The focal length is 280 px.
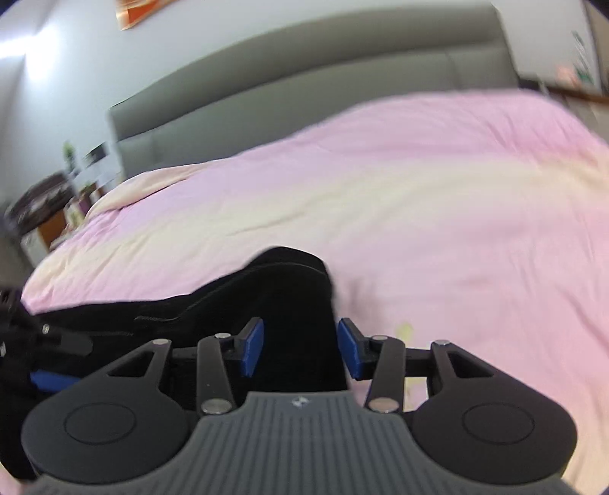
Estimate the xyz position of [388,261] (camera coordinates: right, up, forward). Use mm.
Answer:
(83, -5, 275)

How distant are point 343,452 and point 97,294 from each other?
1.655 ft

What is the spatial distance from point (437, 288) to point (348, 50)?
3.411 ft

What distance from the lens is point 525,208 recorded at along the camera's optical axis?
0.888ft

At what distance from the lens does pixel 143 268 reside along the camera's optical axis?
0.42 meters

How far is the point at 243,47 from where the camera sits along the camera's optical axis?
0.96 meters

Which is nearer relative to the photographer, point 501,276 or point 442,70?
point 501,276

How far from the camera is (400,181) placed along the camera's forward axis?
415 millimetres

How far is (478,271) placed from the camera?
22.3 centimetres

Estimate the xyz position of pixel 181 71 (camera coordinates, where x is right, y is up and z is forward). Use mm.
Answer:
(-594, 887, 1054)

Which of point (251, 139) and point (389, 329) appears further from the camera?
point (251, 139)

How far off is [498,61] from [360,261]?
109.2 cm

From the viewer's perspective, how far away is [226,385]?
6.4 cm

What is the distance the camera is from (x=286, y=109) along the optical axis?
0.97 meters

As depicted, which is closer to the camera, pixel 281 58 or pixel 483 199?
pixel 483 199

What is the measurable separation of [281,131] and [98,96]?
1340 millimetres

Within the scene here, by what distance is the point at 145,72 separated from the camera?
1.13 metres

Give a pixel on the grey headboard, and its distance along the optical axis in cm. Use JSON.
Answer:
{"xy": [305, 76], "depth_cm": 92.8}
